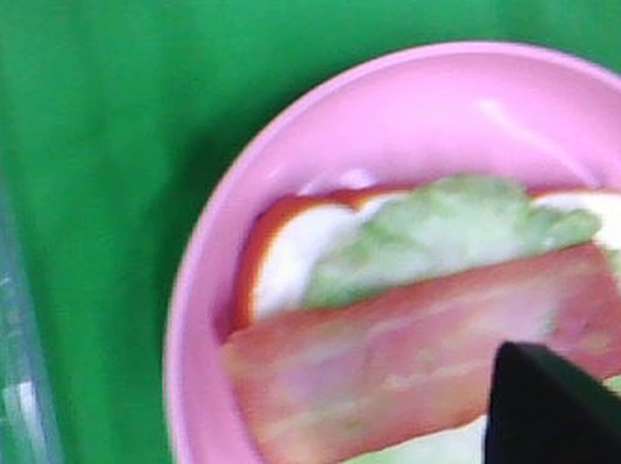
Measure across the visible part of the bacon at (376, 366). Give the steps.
Physical size ≈ 12.2 cm
Opposite edges: (238, 409), (618, 293)
Size in pixels = √((618 − 238)² + (409 − 293)²) = 397 px
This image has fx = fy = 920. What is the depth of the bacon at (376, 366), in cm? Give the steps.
Depth = focal length × physical size / size in pixels = 920 × 12.2 / 397 = 28.3 cm
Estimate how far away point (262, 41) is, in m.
0.304
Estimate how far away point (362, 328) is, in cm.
26.7
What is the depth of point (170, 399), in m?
0.258
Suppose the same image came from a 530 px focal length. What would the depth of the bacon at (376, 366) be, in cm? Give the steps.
Depth = focal length × physical size / size in pixels = 530 × 12.2 / 397 = 16.3 cm
